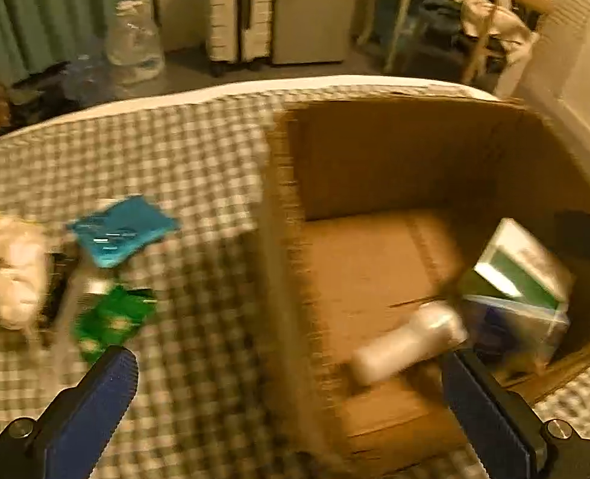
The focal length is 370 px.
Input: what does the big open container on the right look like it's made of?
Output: brown cardboard
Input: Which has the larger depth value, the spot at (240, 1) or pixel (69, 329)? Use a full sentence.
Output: Of the spot at (240, 1) and pixel (69, 329), the one sitting further away is the spot at (240, 1).
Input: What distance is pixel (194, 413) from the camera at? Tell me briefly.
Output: Along the camera's viewing axis, pixel (194, 413) is 25.8cm out.
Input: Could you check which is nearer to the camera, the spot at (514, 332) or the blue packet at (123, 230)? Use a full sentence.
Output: Between the spot at (514, 332) and the blue packet at (123, 230), the lens is nearest to the spot at (514, 332).
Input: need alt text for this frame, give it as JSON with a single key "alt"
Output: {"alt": "Wrist camera view of an open box with a few items inside, next to small blue and green packets on a checked tablecloth"}
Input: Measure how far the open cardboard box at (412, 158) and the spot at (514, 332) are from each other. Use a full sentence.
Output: The spot at (514, 332) lies at a distance from the open cardboard box at (412, 158) of about 17.4cm.
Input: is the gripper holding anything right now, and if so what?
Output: nothing, jaws look open and empty
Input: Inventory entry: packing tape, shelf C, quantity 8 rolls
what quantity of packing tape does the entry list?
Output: The entry lists 8 rolls of packing tape.
